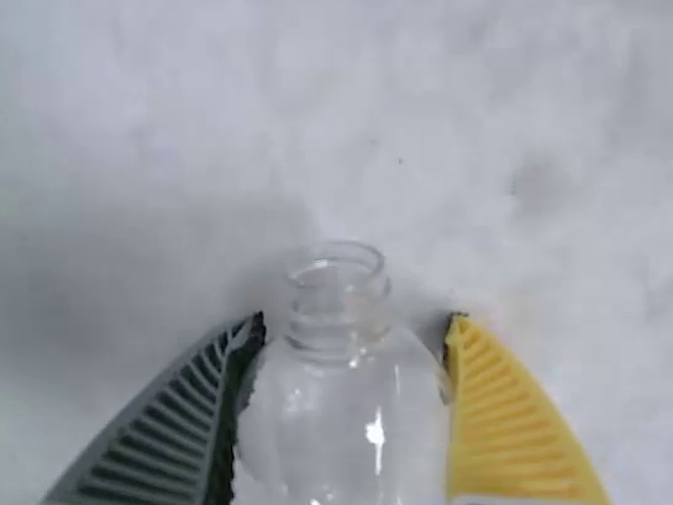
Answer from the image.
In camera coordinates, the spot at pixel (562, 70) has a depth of 10.7 cm.
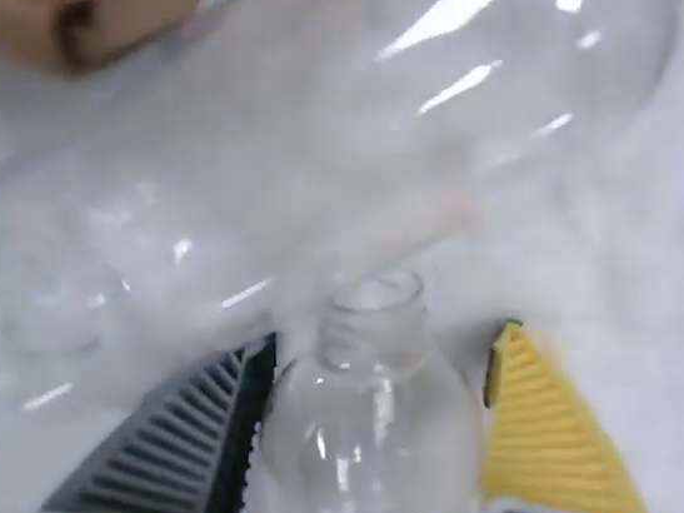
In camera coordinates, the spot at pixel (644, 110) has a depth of 10.7 cm.
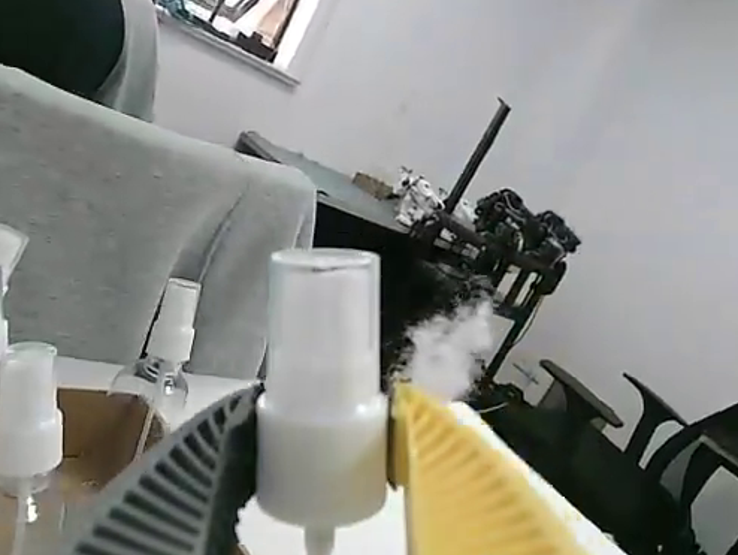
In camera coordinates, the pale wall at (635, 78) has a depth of 267.5 cm.
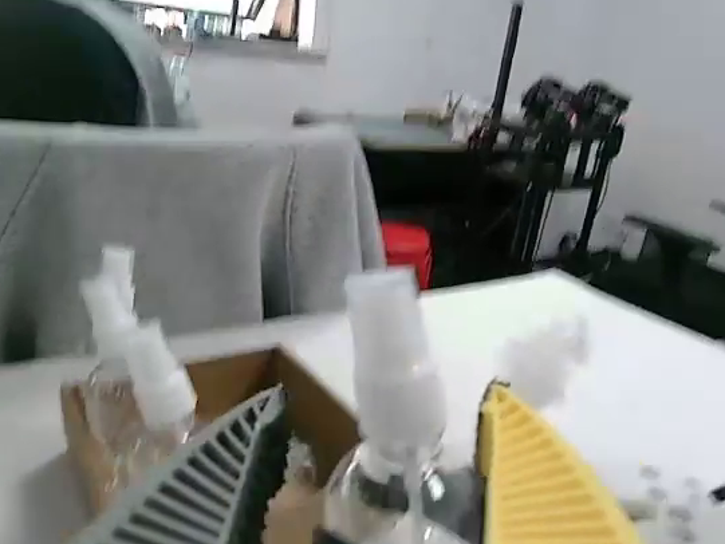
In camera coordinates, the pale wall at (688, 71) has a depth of 232.4 cm.
